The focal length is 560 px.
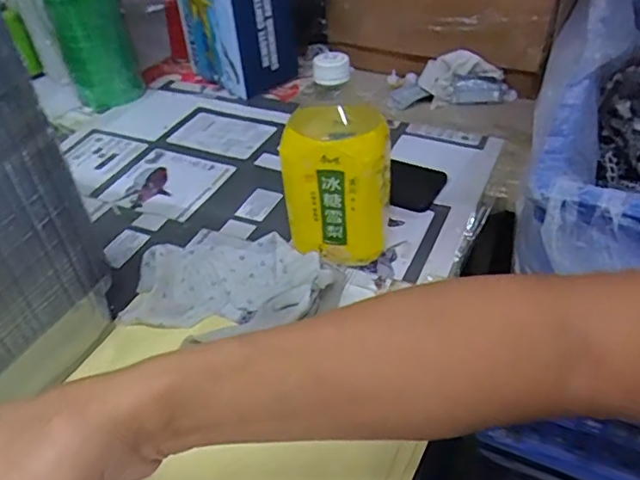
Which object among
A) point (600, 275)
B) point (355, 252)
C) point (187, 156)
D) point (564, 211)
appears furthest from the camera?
point (187, 156)

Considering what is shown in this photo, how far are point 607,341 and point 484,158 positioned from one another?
1.438ft

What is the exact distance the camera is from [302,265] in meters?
0.545

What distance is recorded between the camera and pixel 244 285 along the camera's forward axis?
1.794 feet

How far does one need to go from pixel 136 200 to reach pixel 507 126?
1.628ft

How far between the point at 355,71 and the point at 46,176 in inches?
23.01

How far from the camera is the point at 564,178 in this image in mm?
508

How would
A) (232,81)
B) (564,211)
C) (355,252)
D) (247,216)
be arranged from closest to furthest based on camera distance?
(564,211), (355,252), (247,216), (232,81)

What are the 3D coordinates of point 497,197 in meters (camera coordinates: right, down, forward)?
(0.207, -0.050, 0.657)

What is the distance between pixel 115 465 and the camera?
0.842 ft

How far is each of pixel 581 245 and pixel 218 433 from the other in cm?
36.0

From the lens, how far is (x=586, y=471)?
2.360 feet

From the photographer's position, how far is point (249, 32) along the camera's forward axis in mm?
815

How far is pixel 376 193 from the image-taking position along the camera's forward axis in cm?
52.2

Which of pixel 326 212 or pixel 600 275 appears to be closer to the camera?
pixel 600 275

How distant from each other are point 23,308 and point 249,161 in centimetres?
36.9

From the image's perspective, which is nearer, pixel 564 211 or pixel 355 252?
pixel 564 211

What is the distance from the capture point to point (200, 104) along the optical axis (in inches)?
33.71

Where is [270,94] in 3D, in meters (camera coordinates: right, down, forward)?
(-0.078, -0.230, 0.891)

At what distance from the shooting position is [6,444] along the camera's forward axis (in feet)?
0.796

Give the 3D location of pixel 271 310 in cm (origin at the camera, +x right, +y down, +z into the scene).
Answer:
(-4.2, 6.1, 48.9)

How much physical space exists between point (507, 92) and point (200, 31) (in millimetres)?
473

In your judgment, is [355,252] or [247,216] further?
[247,216]
